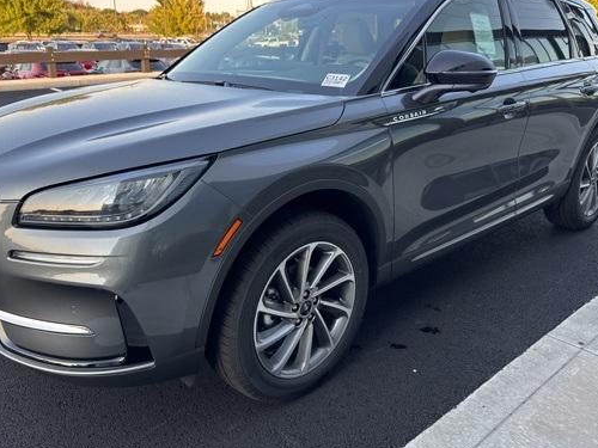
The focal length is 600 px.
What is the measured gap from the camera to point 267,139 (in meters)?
2.25

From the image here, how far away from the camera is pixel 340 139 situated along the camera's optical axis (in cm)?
248

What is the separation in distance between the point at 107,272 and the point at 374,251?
1308 mm

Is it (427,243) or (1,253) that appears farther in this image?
(427,243)

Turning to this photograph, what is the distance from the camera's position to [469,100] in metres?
3.11

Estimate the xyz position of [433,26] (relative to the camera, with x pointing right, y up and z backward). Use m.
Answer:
(0.68, 0.99, -3.01)

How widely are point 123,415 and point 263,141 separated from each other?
4.23ft

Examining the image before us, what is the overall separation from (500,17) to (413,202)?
1467 mm

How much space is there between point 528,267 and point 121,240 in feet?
9.80

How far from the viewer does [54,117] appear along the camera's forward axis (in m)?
2.52

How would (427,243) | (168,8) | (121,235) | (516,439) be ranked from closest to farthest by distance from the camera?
(121,235), (516,439), (427,243), (168,8)

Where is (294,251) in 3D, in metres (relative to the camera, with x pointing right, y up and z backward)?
(-0.02, -0.11, -2.39)

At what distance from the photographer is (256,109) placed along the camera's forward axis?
242 cm

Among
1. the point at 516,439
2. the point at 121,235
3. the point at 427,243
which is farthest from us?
the point at 427,243

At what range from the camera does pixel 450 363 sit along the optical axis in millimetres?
2898

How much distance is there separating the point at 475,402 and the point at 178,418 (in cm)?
124

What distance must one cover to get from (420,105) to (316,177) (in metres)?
0.77

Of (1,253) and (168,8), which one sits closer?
(1,253)

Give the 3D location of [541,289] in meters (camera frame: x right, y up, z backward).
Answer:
(1.46, -0.40, -3.69)

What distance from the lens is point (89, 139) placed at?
2.17 metres

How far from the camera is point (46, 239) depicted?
1.93 metres

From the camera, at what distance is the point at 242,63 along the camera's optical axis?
332cm

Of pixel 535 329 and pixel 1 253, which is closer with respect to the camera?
pixel 1 253
